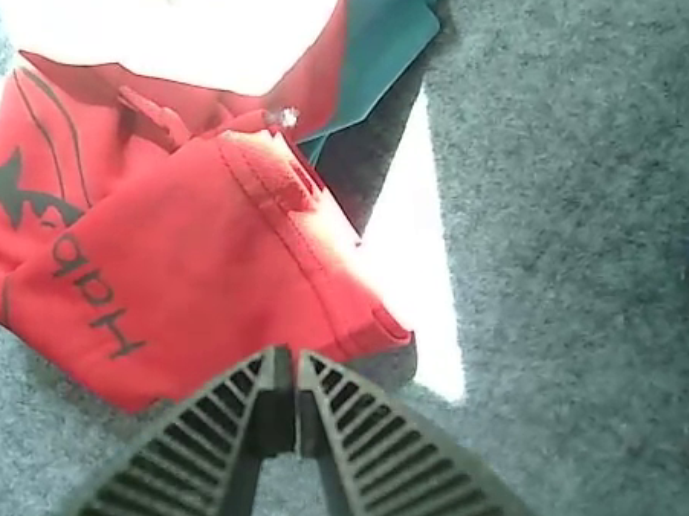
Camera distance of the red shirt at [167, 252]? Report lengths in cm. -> 22.8
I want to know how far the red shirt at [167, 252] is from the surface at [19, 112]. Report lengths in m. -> 0.080
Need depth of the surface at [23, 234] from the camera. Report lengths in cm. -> 26.7
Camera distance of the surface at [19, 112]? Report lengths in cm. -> 24.7
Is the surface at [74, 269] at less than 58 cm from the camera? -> Yes.
